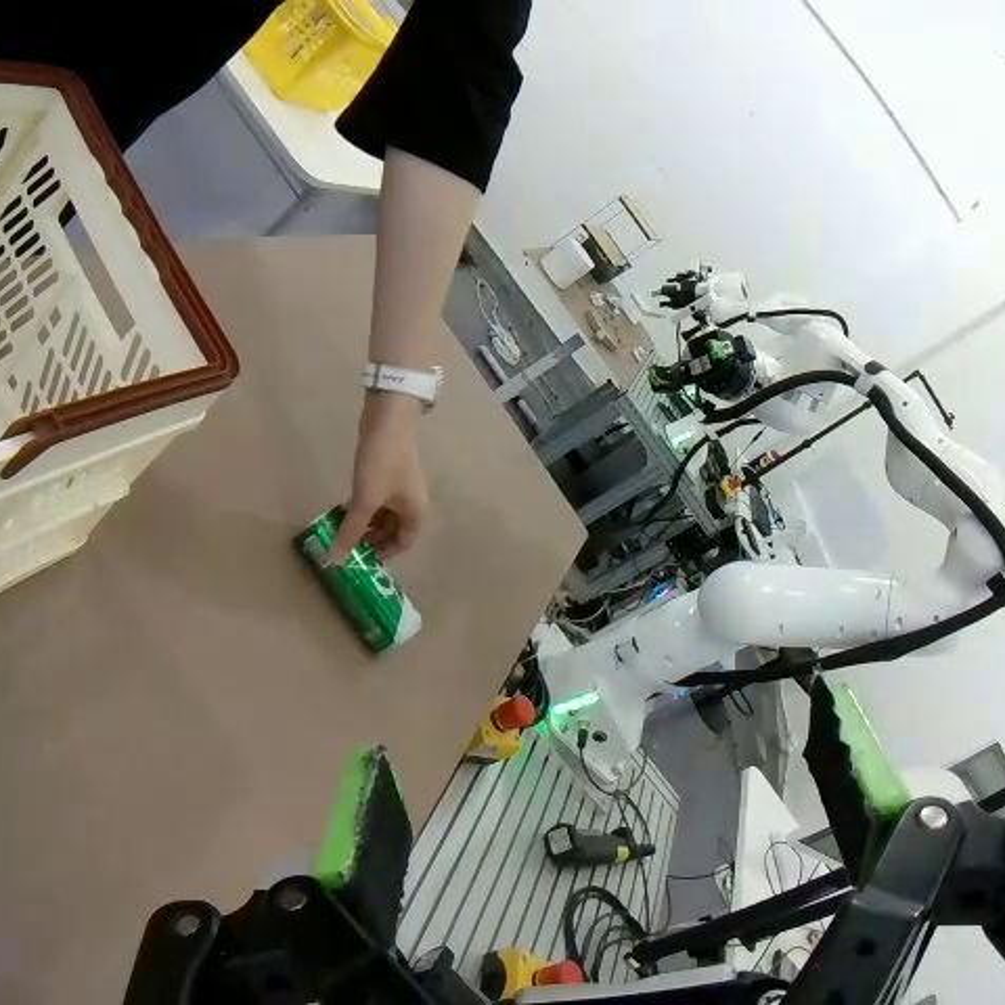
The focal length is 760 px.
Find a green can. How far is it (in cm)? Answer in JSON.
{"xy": [367, 591], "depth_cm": 64.4}
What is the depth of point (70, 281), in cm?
38.7
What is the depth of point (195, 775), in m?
0.453
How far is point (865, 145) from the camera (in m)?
3.802
